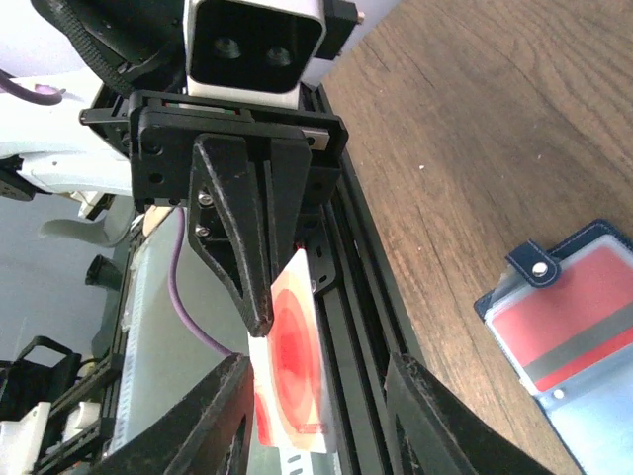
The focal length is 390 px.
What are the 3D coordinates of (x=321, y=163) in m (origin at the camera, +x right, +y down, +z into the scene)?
(0.004, -0.039, 0.206)

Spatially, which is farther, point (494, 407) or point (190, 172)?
point (494, 407)

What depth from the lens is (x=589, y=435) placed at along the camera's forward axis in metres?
0.21

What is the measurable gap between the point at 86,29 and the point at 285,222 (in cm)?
14.5

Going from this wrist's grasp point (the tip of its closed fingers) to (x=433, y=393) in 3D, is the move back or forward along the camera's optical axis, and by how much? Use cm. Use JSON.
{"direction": "back", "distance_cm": 2.4}

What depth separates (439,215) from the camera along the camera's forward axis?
0.35m

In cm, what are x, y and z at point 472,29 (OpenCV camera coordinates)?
(16.7, -22.1, 40.6)

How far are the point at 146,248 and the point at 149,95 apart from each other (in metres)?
0.73

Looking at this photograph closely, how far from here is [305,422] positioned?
0.357 feet

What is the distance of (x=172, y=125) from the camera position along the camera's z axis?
152 mm

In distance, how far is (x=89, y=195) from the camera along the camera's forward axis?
49.16 inches

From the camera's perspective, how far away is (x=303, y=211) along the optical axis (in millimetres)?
211

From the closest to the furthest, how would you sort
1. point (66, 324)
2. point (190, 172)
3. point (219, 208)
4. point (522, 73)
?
point (219, 208) < point (190, 172) < point (522, 73) < point (66, 324)

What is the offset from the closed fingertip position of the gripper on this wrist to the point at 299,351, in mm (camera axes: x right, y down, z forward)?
(-6, 0, 20)

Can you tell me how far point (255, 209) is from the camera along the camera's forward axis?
0.494 ft

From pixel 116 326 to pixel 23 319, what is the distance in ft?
8.65

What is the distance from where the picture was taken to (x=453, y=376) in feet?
0.94

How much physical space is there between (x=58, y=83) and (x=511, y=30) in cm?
40.4

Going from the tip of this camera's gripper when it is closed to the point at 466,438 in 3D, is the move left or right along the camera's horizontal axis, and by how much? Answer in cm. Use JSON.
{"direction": "right", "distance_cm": 2.1}

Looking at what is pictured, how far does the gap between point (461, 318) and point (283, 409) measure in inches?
8.31

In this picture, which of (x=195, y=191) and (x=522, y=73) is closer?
(x=195, y=191)

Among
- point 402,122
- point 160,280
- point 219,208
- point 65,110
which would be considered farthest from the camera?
point 160,280

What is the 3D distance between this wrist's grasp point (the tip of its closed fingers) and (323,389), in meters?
0.006

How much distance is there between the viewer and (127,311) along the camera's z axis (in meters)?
0.78

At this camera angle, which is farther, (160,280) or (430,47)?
(160,280)

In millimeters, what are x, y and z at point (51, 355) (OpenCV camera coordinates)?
(-1551, 699, 2254)

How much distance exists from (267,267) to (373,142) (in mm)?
338
